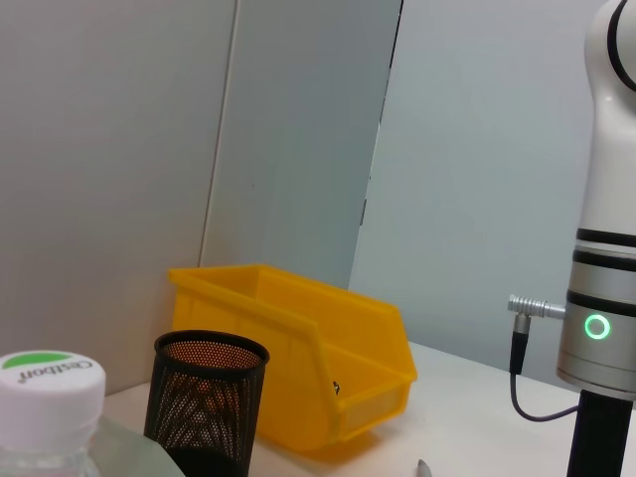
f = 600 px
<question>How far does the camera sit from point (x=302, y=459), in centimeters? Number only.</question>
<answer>51.4</answer>
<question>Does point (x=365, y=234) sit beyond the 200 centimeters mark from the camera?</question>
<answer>No.</answer>
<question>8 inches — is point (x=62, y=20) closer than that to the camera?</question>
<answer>No.</answer>
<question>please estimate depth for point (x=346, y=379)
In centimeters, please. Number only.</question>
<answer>61.6</answer>
